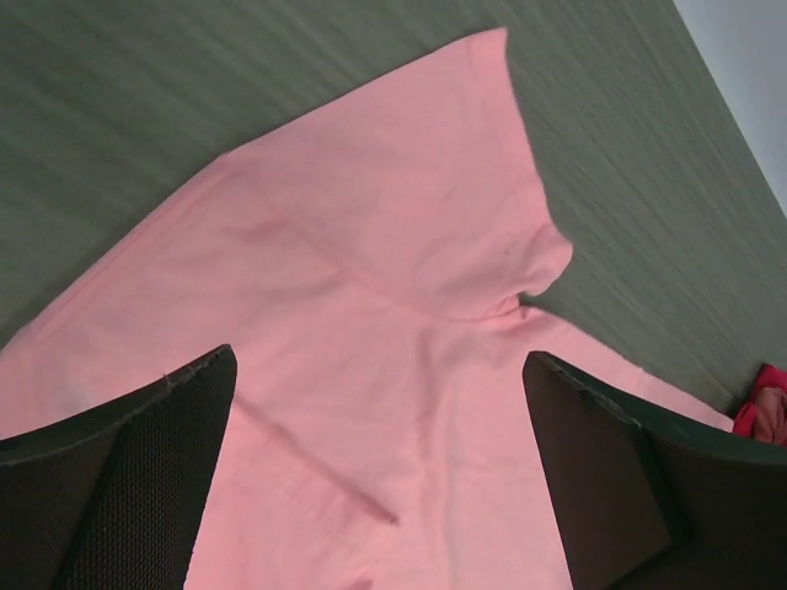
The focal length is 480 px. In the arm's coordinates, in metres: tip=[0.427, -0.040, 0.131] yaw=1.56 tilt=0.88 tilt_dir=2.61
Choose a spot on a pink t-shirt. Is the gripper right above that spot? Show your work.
Pink t-shirt: pixel (359, 248)
Spot straight below the gripper: (269, 304)
Gap right in the picture ≈ 0.051 m
Gap up in the picture ≈ 0.027 m
Picture right, in the arm's axes = (cos(yaw), sin(yaw)) = (cos(1.56), sin(1.56)) = (0.011, 1.000)
Picture up, in the arm's axes = (-sin(yaw), cos(yaw)) = (-1.000, 0.011)
Move = gap right × picture right + gap up × picture up = 0.051 × (0.011, 1.000) + 0.027 × (-1.000, 0.011) = (-0.026, 0.051) m
Goal = tip + move = (0.427, -0.040) + (-0.026, 0.051) = (0.401, 0.011) m
Length of the move = √((-0.026)² + 0.051²) = 0.057 m
Lined up (within 0.02 m)? 0.057 ≥ 0.02, so no
